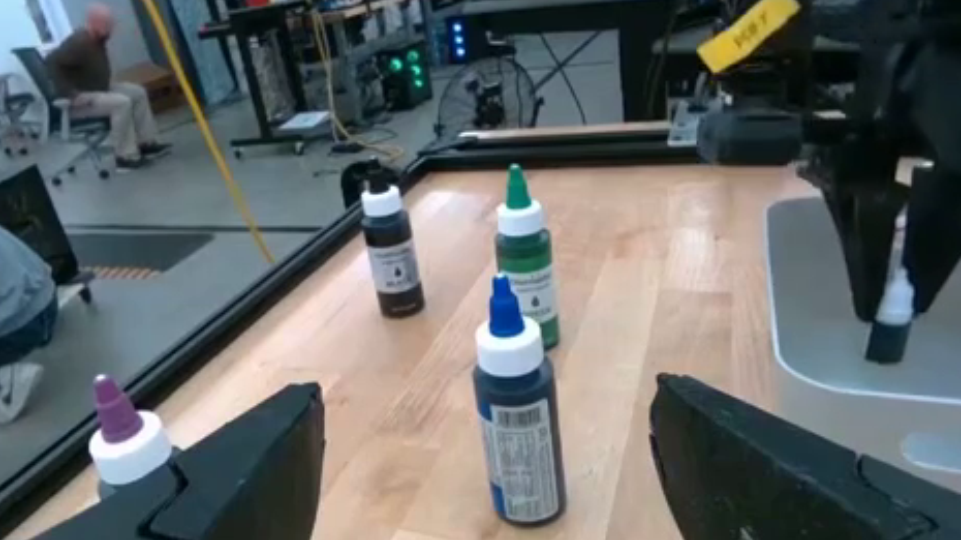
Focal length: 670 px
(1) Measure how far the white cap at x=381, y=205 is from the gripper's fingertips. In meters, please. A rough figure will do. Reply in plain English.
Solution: The white cap at x=381, y=205 sits 0.37 m from the gripper's fingertips.
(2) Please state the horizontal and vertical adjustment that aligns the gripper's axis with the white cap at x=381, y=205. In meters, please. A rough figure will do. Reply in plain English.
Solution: To line the gripper up with the white cap at x=381, y=205 in its own frame, it should move 0.04 m left and 0.06 m down.
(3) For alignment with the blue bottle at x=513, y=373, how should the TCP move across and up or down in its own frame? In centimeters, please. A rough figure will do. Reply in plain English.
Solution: In the gripper's frame, pointing the fingers straight at the blue bottle at x=513, y=373 calls for a shift of 3 cm right and 7 cm down.
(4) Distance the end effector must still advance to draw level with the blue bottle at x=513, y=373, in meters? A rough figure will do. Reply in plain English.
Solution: Projected onto the approach axis, the distance from the fingertips to the blue bottle at x=513, y=373 comes to 0.15 m.
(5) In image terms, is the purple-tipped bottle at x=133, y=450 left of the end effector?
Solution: Yes
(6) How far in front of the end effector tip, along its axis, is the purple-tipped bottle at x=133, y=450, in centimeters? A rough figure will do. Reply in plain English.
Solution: To be level with the purple-tipped bottle at x=133, y=450, the gripper must still advance 12 cm.
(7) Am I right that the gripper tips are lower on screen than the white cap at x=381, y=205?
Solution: Yes.
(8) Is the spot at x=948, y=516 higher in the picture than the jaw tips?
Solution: No.
